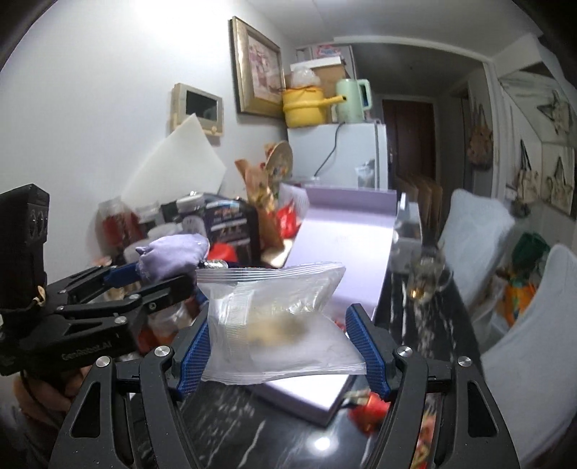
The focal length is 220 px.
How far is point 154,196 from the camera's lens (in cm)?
47.5

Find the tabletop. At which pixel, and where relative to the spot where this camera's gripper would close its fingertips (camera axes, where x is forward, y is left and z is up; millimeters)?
(259, 433), offset (103, 36, -230)

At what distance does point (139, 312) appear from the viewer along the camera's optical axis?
0.104m

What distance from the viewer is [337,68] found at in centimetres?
93.3

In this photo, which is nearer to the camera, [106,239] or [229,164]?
[106,239]

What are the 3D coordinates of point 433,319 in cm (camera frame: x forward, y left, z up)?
(38.6, -32.6, -16.0)

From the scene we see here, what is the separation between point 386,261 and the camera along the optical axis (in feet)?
1.346

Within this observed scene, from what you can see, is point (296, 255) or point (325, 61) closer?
point (296, 255)

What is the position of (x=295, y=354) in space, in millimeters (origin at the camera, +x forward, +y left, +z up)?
(87, -5, -46)

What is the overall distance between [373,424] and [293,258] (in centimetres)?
37.7

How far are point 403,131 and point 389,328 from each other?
3.805m

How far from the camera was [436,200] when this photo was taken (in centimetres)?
97.3

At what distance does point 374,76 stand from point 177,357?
3.161m

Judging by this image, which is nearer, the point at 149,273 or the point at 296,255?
the point at 149,273

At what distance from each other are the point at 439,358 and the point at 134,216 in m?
0.691

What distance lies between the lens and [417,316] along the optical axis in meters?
0.407

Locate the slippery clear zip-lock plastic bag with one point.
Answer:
(277, 324)

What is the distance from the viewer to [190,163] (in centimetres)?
57.2

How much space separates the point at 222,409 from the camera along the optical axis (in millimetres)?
269
